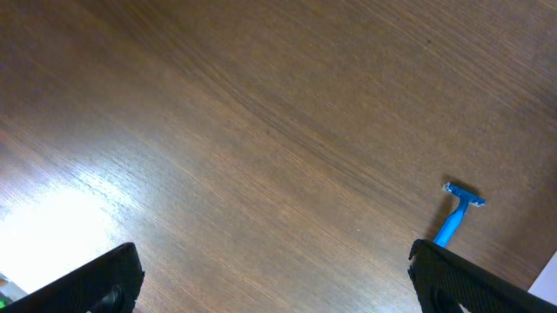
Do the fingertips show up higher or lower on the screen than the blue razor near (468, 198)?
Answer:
In the frame, the fingertips appear lower than the blue razor near (468, 198).
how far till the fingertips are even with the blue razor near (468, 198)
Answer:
I'd say 18.6 centimeters.
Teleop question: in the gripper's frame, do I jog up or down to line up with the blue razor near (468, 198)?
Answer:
It's down.
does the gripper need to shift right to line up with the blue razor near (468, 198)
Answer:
yes
